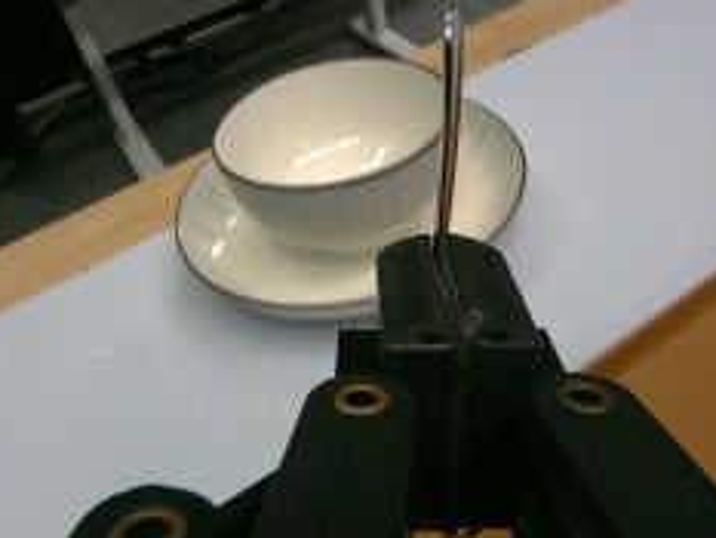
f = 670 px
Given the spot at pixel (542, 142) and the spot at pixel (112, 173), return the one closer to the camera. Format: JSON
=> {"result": "spot at pixel (542, 142)"}
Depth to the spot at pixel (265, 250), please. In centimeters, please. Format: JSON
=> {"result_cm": 34.9}
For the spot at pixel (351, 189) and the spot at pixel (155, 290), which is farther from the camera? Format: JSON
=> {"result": "spot at pixel (155, 290)"}
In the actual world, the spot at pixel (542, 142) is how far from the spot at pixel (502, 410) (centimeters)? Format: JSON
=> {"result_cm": 33.3}
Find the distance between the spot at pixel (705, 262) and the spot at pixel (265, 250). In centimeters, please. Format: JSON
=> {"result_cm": 21.3}
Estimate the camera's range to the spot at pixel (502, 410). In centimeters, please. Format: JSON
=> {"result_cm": 8.2}
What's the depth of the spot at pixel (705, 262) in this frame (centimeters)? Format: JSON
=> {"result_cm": 30.2}
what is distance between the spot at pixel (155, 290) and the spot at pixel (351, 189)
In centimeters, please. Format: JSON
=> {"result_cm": 14.3}
